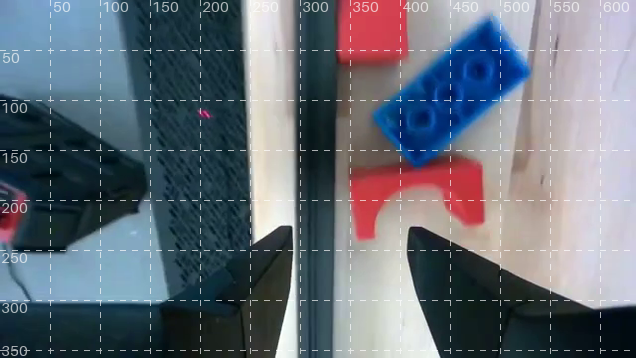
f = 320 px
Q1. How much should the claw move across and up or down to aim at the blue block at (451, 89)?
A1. right 5 centimetres, up 4 centimetres

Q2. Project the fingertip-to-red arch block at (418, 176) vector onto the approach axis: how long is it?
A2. 4 centimetres

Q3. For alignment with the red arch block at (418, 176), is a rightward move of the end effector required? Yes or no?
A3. yes

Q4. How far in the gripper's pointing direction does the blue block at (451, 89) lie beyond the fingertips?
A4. 6 centimetres

